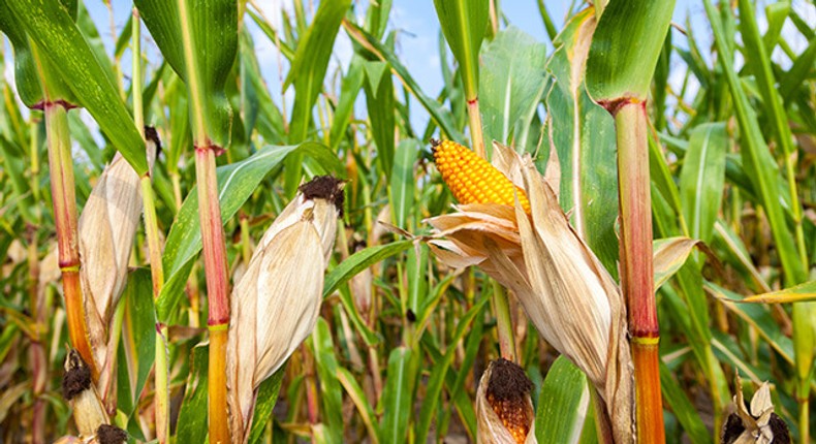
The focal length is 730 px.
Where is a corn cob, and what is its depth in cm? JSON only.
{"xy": [474, 177], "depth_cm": 63.6}
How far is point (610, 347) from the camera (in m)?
0.562
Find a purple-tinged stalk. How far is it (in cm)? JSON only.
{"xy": [66, 225], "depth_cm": 73.9}
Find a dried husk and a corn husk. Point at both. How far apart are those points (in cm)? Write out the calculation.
Dried husk: pixel (83, 395), depth ≈ 71.8 cm
Corn husk: pixel (107, 247), depth ≈ 77.3 cm
Offset across the image ≈ 14.4 cm
Depth offset = 77.3 - 71.8 = 5.5 cm
Total distance = sqrt(offset across the image^2 + depth offset^2) = sqrt(14.4^2 + 5.5^2) = 15.4 cm
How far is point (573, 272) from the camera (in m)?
0.579
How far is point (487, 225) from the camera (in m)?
0.609
